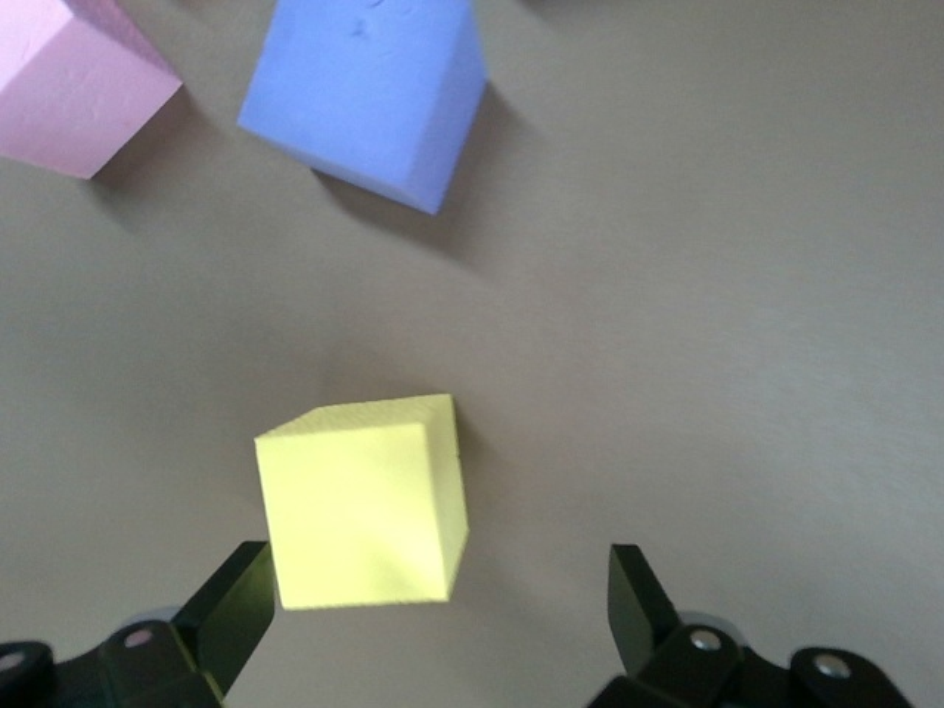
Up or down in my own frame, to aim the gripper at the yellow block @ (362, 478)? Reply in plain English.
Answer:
To aim directly at the yellow block @ (362, 478), the end effector must shift, in its own frame, up.
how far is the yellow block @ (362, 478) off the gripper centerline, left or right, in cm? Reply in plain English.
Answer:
Measured sideways from the fingers, the position of the yellow block @ (362, 478) is 2.8cm to the left.
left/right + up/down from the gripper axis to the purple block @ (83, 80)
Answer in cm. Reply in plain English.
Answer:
To center the purple block @ (83, 80) on the tool axis, the gripper moves 13.6cm to the left and 16.1cm up.
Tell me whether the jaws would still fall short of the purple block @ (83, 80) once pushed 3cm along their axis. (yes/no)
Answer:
yes
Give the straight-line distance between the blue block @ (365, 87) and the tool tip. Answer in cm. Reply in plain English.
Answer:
From the fingertips, the distance to the blue block @ (365, 87) comes to 15.1cm.
